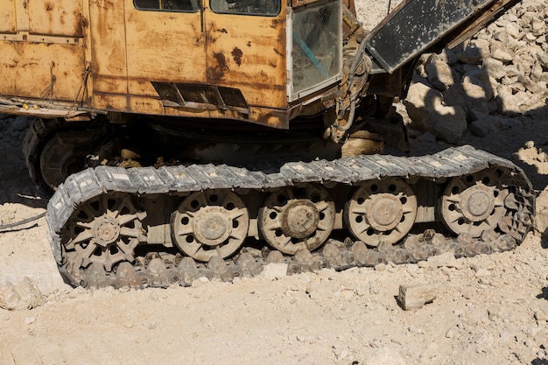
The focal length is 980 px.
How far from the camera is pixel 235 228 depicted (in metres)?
9.81

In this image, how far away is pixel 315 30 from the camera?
9.35 meters

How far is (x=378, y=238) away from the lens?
10.3 m

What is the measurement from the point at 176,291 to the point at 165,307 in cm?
33

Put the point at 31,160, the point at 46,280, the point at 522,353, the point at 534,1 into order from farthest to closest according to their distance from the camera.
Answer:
1. the point at 534,1
2. the point at 31,160
3. the point at 46,280
4. the point at 522,353

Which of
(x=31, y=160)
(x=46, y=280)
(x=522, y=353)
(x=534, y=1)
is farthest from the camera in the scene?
(x=534, y=1)

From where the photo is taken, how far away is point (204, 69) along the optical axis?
9.23 meters

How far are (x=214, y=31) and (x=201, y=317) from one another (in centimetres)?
265

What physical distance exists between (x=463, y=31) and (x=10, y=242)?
530 centimetres

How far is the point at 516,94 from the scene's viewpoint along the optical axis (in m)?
14.6

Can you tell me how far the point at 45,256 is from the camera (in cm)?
1017

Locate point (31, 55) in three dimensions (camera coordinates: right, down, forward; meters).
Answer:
(-2.40, -1.26, 9.66)

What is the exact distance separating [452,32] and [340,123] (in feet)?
4.84

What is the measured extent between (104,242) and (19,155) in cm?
441

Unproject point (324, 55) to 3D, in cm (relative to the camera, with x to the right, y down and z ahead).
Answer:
(49, -124, 951)

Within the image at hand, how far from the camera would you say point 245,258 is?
982 centimetres

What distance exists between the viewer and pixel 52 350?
26.8 ft

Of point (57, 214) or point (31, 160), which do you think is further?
point (31, 160)

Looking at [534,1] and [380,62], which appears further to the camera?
[534,1]

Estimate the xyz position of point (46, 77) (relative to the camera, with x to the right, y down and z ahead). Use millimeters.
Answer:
(-2254, -1043, 9688)

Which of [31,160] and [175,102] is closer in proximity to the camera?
[175,102]

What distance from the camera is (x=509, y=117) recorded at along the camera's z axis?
14.2 meters

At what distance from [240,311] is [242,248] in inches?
47.2
